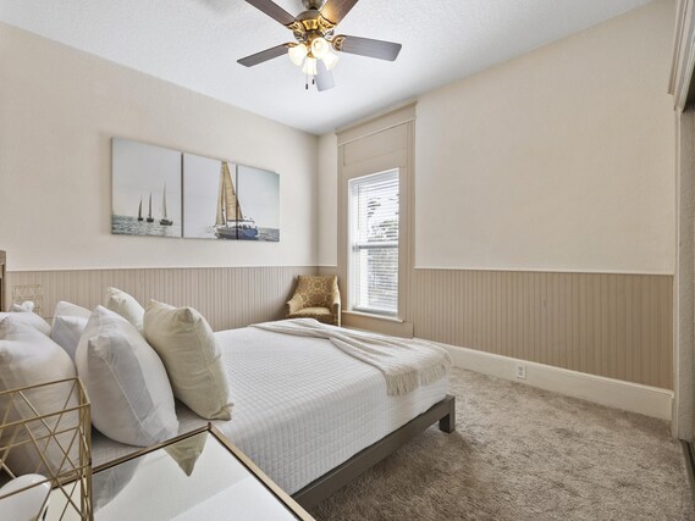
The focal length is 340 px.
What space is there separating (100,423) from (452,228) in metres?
3.17

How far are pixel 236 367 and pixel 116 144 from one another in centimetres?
252

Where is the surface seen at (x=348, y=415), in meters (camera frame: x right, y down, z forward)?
(0.00, 0.67, 1.46)

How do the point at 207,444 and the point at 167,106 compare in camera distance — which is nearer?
the point at 207,444

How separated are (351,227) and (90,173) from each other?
281cm

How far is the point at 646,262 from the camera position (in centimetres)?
243

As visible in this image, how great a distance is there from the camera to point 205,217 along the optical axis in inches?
141

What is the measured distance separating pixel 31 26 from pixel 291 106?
89.2 inches

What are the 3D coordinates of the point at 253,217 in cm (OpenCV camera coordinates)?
(-115, -52, 403)

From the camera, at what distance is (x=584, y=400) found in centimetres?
260

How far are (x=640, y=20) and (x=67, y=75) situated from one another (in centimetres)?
442

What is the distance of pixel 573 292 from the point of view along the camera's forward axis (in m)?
2.72

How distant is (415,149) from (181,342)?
10.7 ft

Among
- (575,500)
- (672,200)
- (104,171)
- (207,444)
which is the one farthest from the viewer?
(104,171)

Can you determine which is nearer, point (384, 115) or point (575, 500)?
point (575, 500)

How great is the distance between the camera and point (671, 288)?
7.68 ft

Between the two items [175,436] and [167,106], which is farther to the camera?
[167,106]

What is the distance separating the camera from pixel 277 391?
1438 mm

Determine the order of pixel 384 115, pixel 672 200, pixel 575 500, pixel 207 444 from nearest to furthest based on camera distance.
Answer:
1. pixel 207 444
2. pixel 575 500
3. pixel 672 200
4. pixel 384 115

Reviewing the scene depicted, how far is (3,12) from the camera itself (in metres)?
2.31

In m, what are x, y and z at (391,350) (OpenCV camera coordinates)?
(0.26, 0.55, 2.06)

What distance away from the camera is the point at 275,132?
14.1ft

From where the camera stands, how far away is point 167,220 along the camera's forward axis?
3.30 meters
